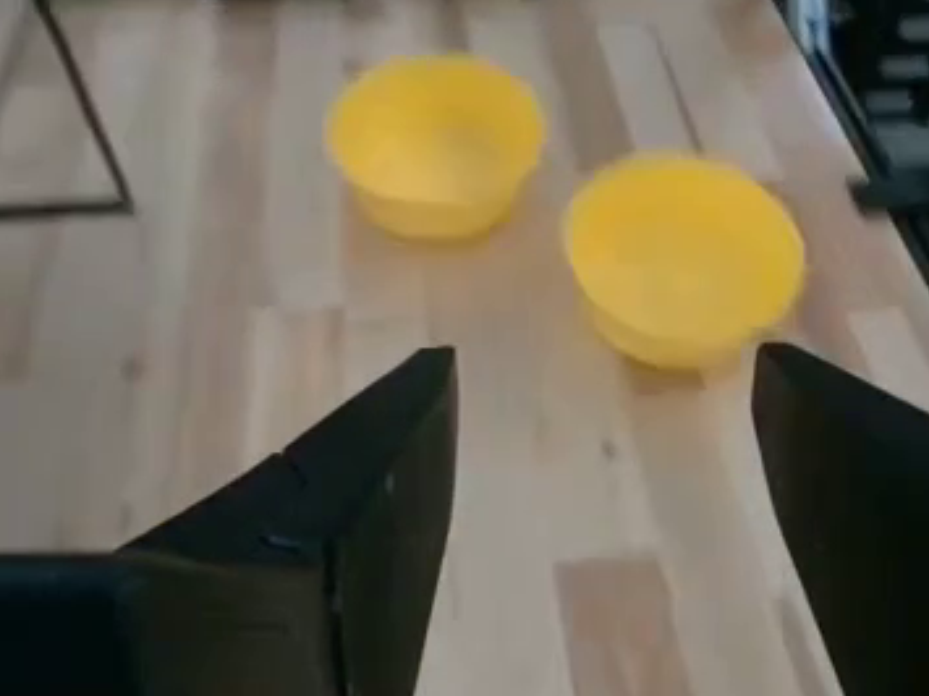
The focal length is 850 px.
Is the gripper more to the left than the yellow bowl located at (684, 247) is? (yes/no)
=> Yes.
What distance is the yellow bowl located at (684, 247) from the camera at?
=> ~473 mm.
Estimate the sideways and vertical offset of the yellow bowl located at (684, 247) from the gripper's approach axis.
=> 71 mm to the right, 109 mm down.
